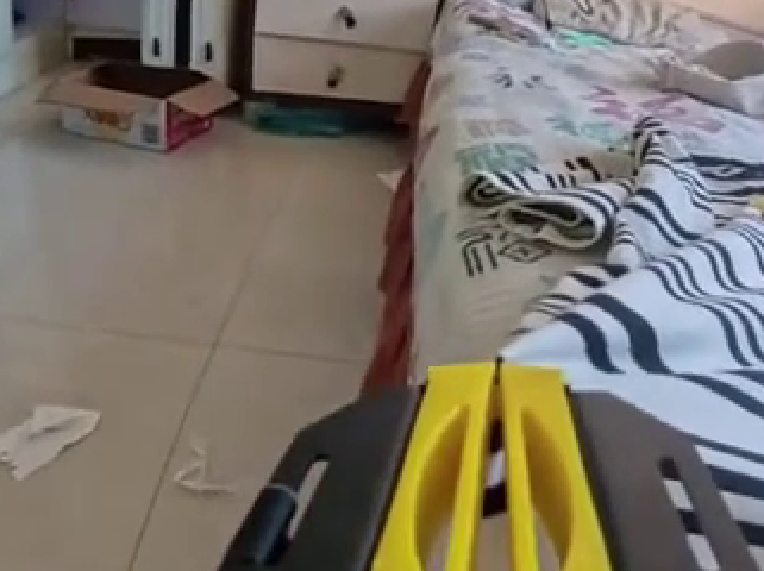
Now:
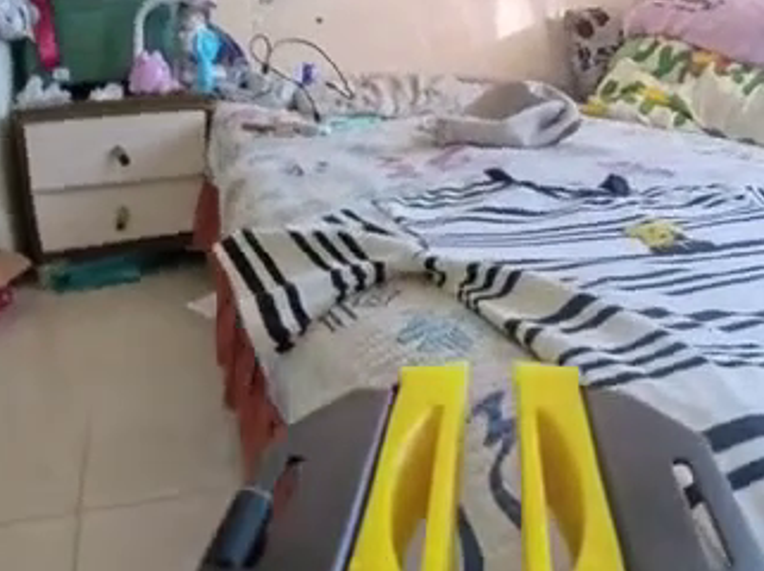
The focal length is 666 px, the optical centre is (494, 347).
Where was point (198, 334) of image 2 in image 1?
[378, 205]
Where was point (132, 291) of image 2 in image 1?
[329, 146]
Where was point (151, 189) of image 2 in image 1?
[370, 54]
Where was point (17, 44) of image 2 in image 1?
out of view
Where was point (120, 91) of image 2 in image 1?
out of view
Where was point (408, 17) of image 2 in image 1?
out of view
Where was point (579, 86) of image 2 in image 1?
out of view
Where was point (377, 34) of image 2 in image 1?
out of view
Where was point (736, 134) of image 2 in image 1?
out of view
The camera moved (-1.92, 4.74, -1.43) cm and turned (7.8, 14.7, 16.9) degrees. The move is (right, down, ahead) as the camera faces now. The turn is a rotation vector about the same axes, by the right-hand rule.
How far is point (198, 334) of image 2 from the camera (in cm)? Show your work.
In image 1: (378, 205)
Lens distortion: too large to triangulate
Estimated depth ≈ 145.9 cm
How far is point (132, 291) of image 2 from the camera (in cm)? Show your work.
In image 1: (329, 146)
Lens distortion: too large to triangulate
Estimated depth ≈ 166.7 cm
